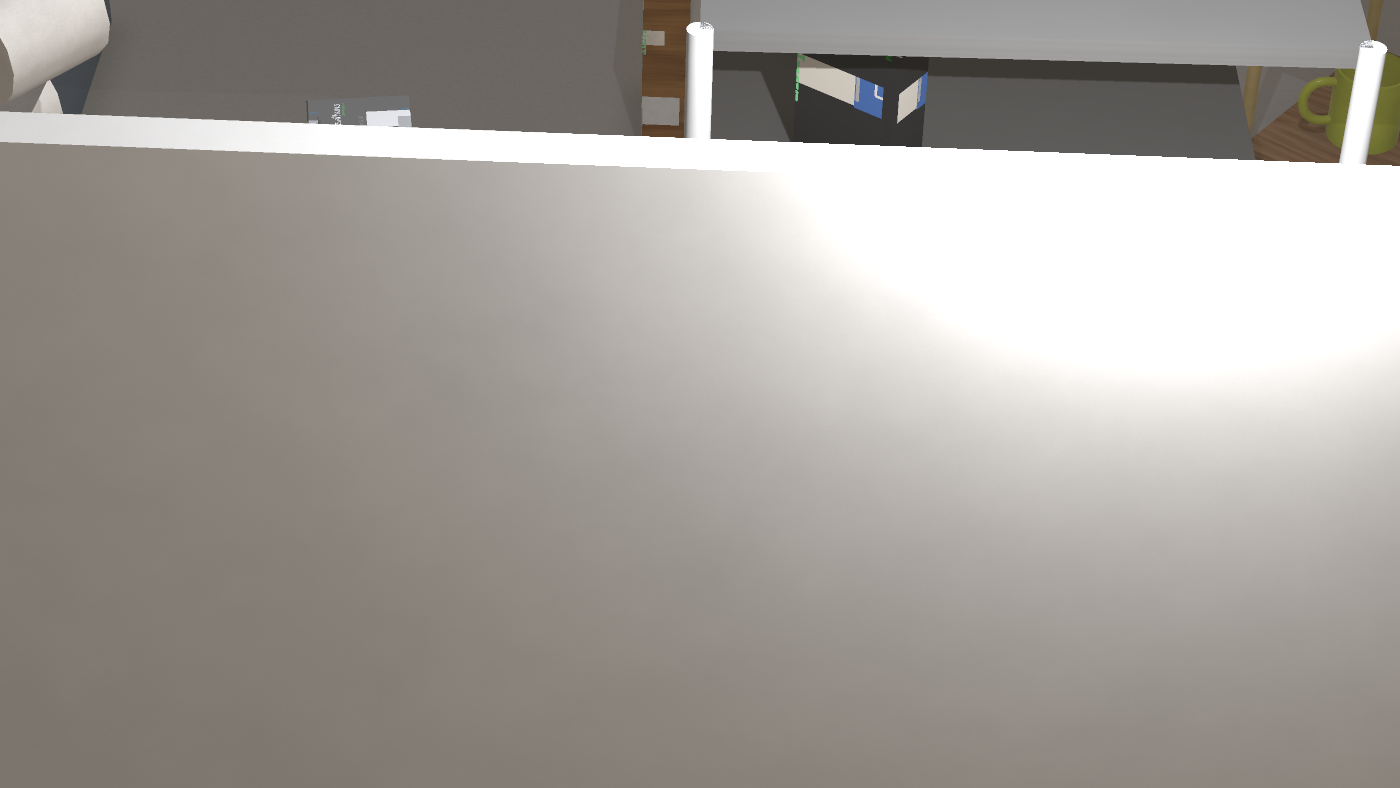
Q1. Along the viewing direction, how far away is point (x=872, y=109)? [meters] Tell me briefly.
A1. Approximately 1.75 metres.

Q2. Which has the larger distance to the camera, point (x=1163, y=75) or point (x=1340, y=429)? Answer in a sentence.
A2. My answer is point (x=1163, y=75).

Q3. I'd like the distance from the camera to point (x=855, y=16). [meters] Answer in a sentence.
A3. It's roughly 1.51 metres from the lens.

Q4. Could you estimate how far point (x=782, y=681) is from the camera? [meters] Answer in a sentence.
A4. That's 1.35 metres.

